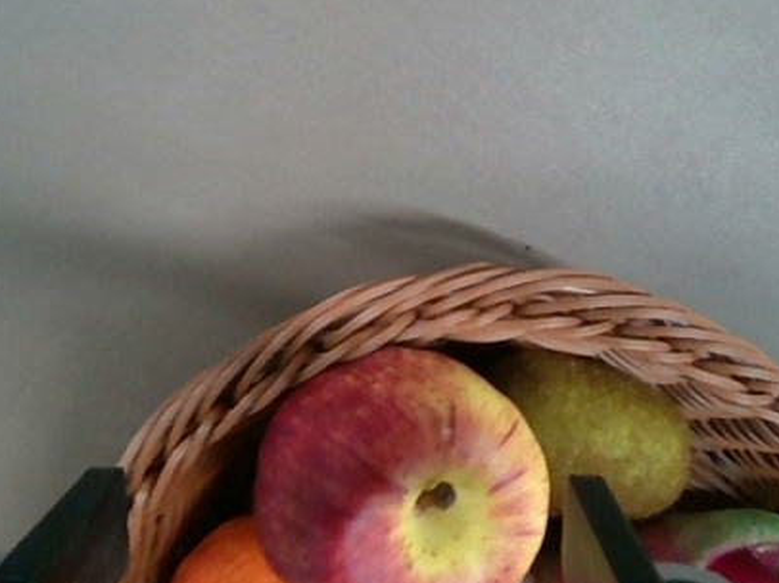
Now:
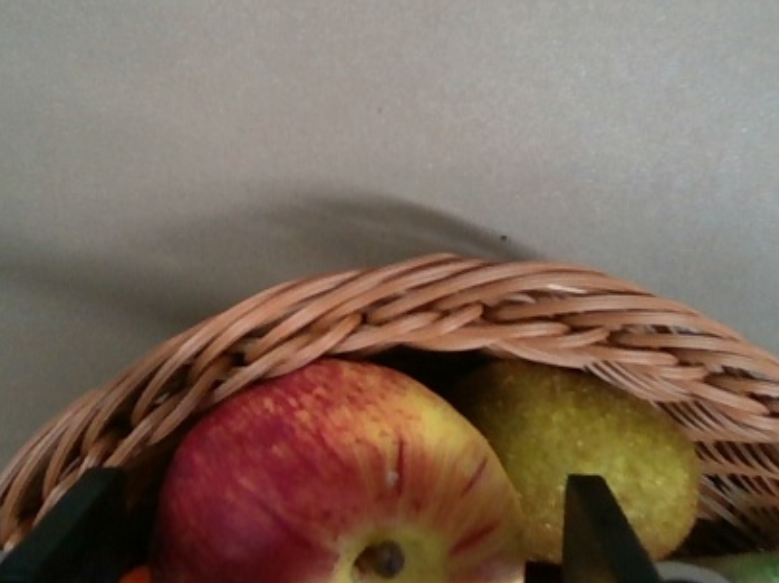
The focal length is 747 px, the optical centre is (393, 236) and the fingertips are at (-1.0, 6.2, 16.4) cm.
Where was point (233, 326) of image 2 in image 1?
[315, 322]
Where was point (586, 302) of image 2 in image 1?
[595, 300]
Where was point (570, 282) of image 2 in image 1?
[583, 285]
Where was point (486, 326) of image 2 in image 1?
[515, 320]
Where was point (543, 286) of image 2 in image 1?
[561, 288]
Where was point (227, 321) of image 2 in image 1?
[310, 317]
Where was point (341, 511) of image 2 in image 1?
[410, 457]
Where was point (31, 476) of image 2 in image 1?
[159, 438]
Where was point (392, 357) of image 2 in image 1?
[441, 346]
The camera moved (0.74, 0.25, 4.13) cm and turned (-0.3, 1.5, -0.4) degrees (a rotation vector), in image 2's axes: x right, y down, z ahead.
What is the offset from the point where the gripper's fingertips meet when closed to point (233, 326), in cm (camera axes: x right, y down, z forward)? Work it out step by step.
Same point in image 1: (315, 322)
Lens distortion: small
With the camera's turn undone = (315, 322) rotated by (0.3, -1.5, 0.4) degrees = (295, 318)
Disparity in x = 295 - 233 = 62 px
Pixels from centre = 295 - 393 = -98 px
Depth = (focal length · move right - pixels from centre · move ahead) / disparity = (747 · 0.74 - (-98) · 4.13) / 62 = (552.78 - (-404.74)) / 62 = 957.52 / 62 = 15.4 cm
Right of the camera = (x - centre x) · depth / focal length = (233 - 393) · 15.4 / 747 = -3.3 cm
Down from the camera = (y - centre y) · depth / focal length = (326 - 236) · 15.4 / 747 = 1.9 cm
From the fingertips = (right, down, depth) - fingertips = (-3.3, 1.9, 15.4) - (-1.0, 6.2, 16.4) = (-2.3, -4.3, -1.0) cm
If I closed now, would that point be between the fingertips? no
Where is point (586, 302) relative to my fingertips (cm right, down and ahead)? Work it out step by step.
Same point in image 1: (595, 300)
Lens distortion: small
With the camera's turn undone = (595, 300) rotated by (0.3, -1.5, 0.4) degrees = (574, 297)
Disparity in x = 574 - 586 = -12 px
Pixels from centre = 574 - 393 = 181 px
Depth = (focal length · move right - pixels from centre · move ahead) / disparity = (747 · 0.74 - 181 · 4.13) / (-12) = (552.78 - 747.53) / (-12) = -194.75 / (-12) = 16.2 cm
Right of the camera = (x - centre x) · depth / focal length = (586 - 393) · 16.2 / 747 = 4.2 cm
Down from the camera = (y - centre y) · depth / focal length = (302 - 236) · 16.2 / 747 = 1.4 cm
From the fingertips = (right, down, depth) - fingertips = (4.2, 1.4, 16.2) - (-1.0, 6.2, 16.4) = (5.2, -4.8, -0.2) cm
If I closed now, would that point be between the fingertips? no
